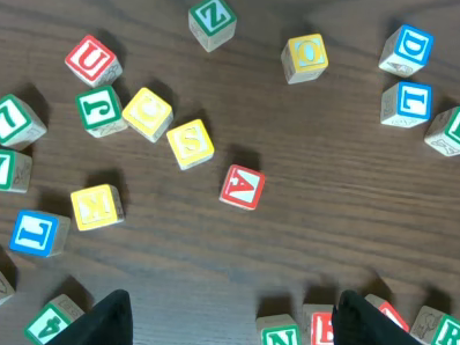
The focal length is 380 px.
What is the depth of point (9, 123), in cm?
28.7
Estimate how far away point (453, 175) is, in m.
0.347
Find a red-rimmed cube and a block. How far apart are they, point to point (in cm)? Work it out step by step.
Red-rimmed cube: at (93, 63), depth ≈ 29.8 cm
Block: at (213, 19), depth ≈ 30.9 cm
Difference in the image plane ≈ 10.3 cm
Depth difference = 30.9 - 29.8 = 1.1 cm
Distance = √(difference in the image plane² + depth difference²) = √(10.3² + 1.1²) = 10.4 cm
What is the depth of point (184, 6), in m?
0.340
